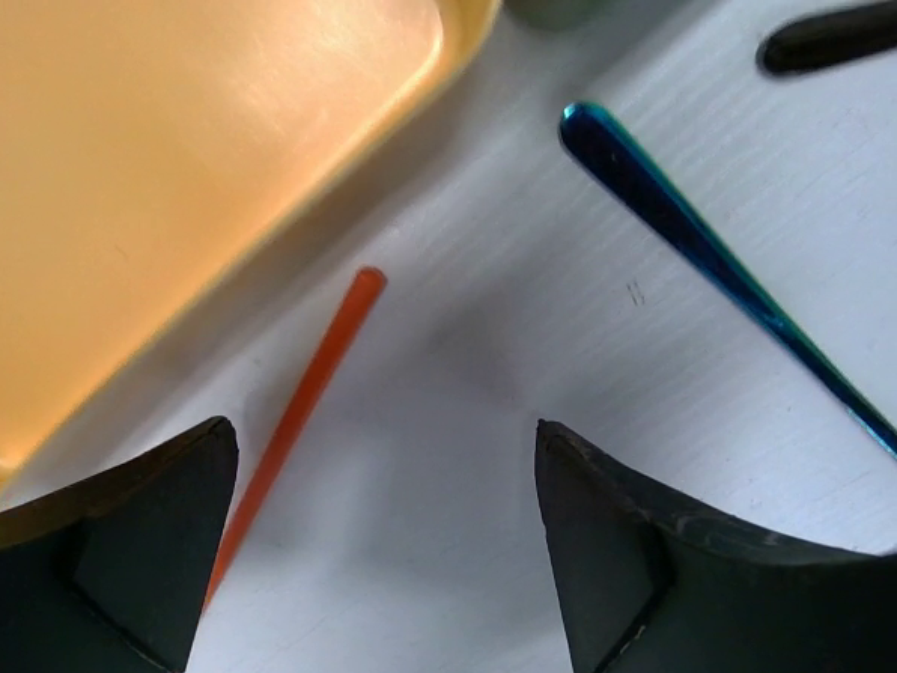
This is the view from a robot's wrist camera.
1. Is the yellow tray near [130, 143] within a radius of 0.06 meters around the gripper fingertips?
Nope.
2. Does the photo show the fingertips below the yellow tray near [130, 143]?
Yep.
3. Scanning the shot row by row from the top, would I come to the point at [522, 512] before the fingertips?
Nope.
